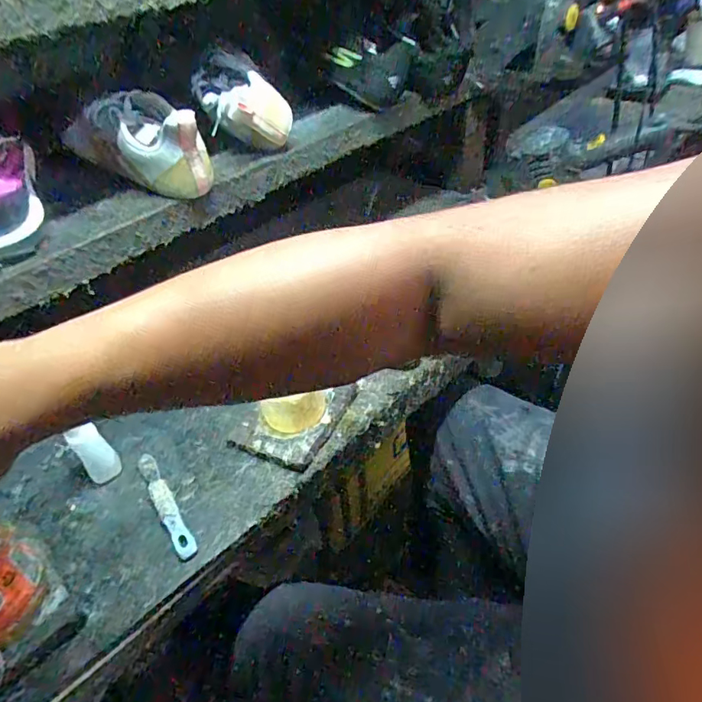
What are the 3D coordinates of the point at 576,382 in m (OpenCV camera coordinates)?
(0.262, 0.037, 0.579)

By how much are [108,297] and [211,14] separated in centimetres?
30.0

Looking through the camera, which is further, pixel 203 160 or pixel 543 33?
pixel 543 33

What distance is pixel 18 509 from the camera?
1.594 ft

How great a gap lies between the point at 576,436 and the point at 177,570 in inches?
18.01

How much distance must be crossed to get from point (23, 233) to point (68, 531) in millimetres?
283

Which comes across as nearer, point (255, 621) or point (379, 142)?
point (255, 621)

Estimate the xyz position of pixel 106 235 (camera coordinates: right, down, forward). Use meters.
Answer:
(-0.241, -0.114, 0.493)

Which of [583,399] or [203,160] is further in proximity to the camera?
[583,399]

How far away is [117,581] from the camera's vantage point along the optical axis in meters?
0.44

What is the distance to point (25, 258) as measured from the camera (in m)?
0.47

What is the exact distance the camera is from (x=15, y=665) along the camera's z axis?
0.38 meters

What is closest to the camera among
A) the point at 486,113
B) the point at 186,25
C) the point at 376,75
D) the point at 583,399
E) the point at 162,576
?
the point at 162,576

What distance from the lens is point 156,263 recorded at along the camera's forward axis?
1.761 feet

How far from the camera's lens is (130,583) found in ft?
1.43

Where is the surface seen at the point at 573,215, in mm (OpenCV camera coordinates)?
(118, -72, 264)

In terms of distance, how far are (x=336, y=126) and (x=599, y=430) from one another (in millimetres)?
499

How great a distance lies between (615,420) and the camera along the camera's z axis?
0.57m

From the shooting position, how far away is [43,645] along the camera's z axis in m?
0.39

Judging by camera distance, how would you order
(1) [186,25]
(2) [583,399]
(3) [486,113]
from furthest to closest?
(3) [486,113] > (2) [583,399] > (1) [186,25]

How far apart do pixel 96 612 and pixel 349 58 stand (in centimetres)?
66.9

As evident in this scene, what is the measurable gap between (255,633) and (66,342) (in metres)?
0.37

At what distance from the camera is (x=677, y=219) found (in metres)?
0.44
